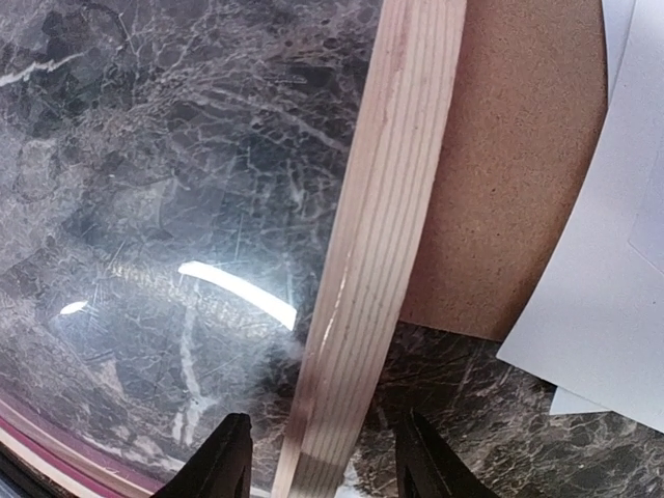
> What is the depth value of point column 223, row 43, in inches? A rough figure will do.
4 inches
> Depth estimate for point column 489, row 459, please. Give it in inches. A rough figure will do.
4 inches
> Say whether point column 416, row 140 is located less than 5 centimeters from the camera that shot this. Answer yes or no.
No
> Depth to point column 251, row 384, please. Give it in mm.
109 millimeters
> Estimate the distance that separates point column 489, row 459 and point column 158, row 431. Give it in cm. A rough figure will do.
13 centimeters
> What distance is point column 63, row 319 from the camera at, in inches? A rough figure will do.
5 inches
